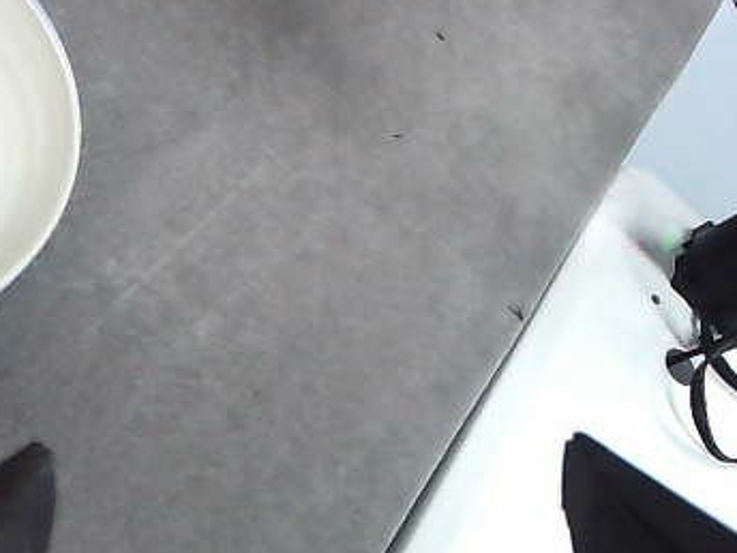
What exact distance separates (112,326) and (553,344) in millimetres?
223

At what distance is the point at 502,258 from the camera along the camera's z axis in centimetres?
49.1

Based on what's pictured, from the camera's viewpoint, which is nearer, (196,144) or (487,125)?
(196,144)

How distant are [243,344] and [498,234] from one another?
162mm

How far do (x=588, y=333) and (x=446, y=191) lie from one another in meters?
0.10

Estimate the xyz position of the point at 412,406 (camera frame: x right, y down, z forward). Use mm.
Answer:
(19, 56, 428)

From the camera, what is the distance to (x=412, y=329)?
0.45 metres

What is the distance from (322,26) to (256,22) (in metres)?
0.04

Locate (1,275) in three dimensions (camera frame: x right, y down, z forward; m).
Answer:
(-0.115, 0.000, 0.299)

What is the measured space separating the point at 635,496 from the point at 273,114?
365mm

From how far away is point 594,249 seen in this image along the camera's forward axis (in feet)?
1.74

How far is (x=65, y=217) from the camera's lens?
37.7cm

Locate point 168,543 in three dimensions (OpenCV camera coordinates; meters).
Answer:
(-0.072, 0.095, 0.349)

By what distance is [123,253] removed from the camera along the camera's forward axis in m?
0.38

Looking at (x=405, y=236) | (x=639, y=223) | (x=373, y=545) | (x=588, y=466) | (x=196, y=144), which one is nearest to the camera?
(x=588, y=466)

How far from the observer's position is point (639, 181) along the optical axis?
1.887 feet

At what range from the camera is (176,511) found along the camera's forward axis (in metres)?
0.35

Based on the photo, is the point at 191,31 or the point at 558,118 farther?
the point at 558,118

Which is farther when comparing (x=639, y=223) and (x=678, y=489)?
(x=639, y=223)

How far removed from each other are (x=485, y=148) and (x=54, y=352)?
259mm

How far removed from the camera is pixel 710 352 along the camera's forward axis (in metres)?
0.53

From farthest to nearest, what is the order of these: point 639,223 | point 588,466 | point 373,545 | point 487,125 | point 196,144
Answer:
point 639,223
point 487,125
point 196,144
point 373,545
point 588,466

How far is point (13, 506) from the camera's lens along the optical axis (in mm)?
105
